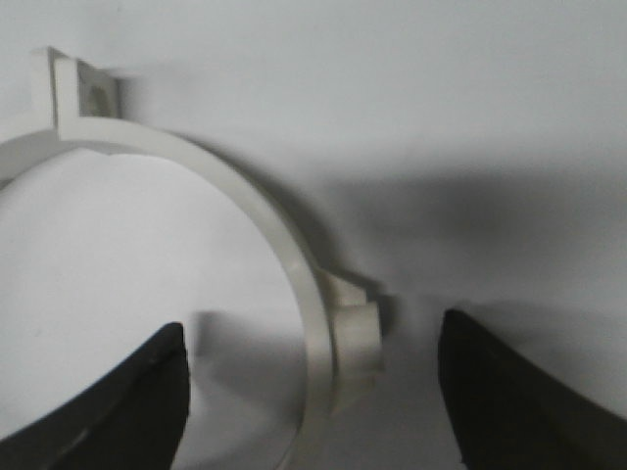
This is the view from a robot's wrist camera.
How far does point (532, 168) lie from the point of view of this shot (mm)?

121mm.

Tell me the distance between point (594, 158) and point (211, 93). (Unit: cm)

9.8cm.

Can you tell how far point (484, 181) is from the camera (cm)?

12.2cm.

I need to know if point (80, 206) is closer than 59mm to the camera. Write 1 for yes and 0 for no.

0

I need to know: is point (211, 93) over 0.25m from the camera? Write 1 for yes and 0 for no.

0

